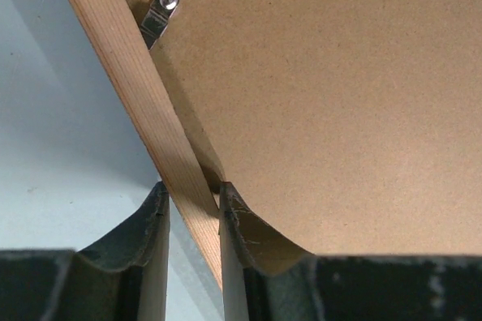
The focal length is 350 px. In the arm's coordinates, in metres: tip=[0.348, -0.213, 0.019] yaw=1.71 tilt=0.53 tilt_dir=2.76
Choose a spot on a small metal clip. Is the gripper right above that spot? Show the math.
Small metal clip: at (164, 4)
Where the gripper would land: (194, 184)
Offset right in the picture ≈ -0.011 m
Offset up in the picture ≈ 0.074 m
Picture right, in the arm's axes = (cos(yaw), sin(yaw)) = (cos(1.71), sin(1.71)) = (-0.139, 0.990)
Picture up, in the arm's axes = (-sin(yaw), cos(yaw)) = (-0.990, -0.139)
Move = offset right * picture right + offset up * picture up = -0.011 * (-0.139, 0.990) + 0.074 * (-0.990, -0.139) = (-0.072, -0.021) m
New position = tip + move = (0.348, -0.213) + (-0.072, -0.021) = (0.276, -0.234) m
Distance to move = sqrt((-0.072)^2 + (-0.021)^2) = 0.075 m
Lined up (within 0.02 m)? 0.075 >= 0.02, so no
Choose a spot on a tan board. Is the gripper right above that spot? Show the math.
Tan board: at (348, 61)
Where the gripper would land: (194, 184)
Offset right in the picture ≈ 0.068 m
Offset up in the picture ≈ 0.051 m
Picture right, in the arm's axes = (cos(yaw), sin(yaw)) = (cos(1.71), sin(1.71)) = (-0.139, 0.990)
Picture up, in the arm's axes = (-sin(yaw), cos(yaw)) = (-0.990, -0.139)
Move = offset right * picture right + offset up * picture up = 0.068 * (-0.139, 0.990) + 0.051 * (-0.990, -0.139) = (-0.060, 0.060) m
New position = tip + move = (0.348, -0.213) + (-0.060, 0.060) = (0.288, -0.153) m
Distance to move = sqrt((-0.060)^2 + 0.060^2) = 0.085 m
Lined up (within 0.02 m)? 0.085 >= 0.02, so no
